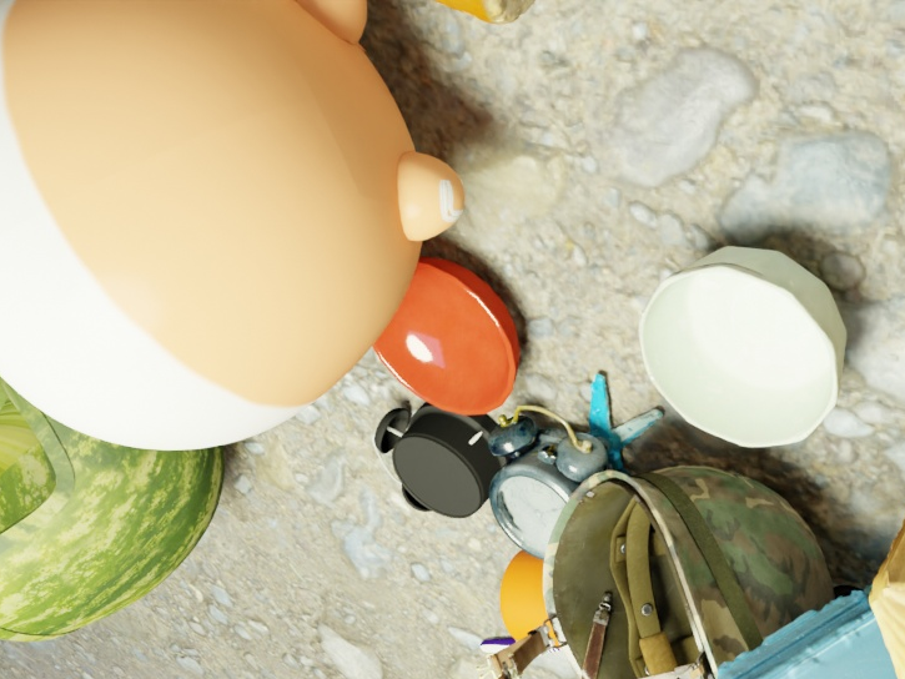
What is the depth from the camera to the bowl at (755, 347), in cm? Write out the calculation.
Edges: (640, 346), (846, 346)
Actual size across the view ≈ 11.5 cm
Size in pixels = 846 - 640 = 206 px
Focal length ≈ 1150 px
Depth = focal length · actual size / size in pixels = 1150 · 11.5 / 206 = 64.2 cm
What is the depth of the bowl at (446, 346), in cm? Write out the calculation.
Edges: (390, 319), (514, 386)
Actual size across the view ≈ 9.5 cm
Size in pixels = √((514 - 390)² + (386 - 319)²) = 141 px
Depth = focal length · actual size / size in pixels = 1150 · 9.5 / 141 = 77.5 cm
